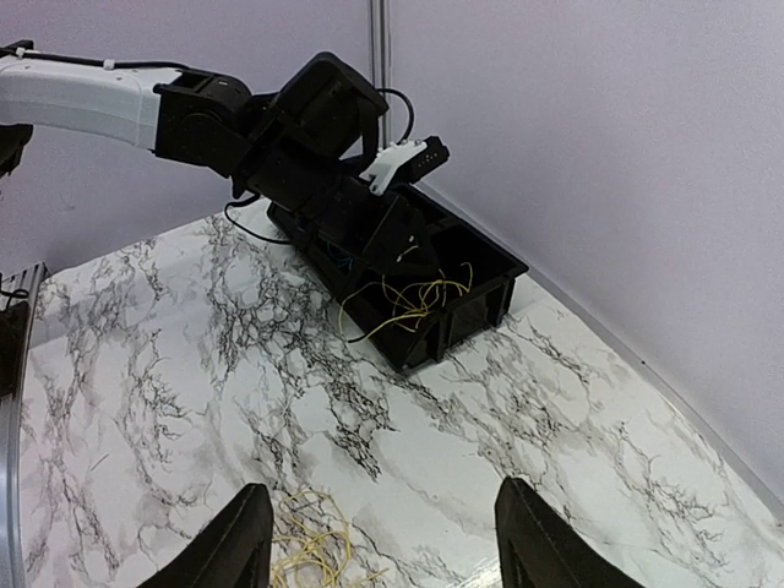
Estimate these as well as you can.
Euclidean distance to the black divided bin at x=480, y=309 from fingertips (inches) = 15.0
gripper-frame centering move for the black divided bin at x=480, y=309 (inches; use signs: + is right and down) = [4.3, 5.2]
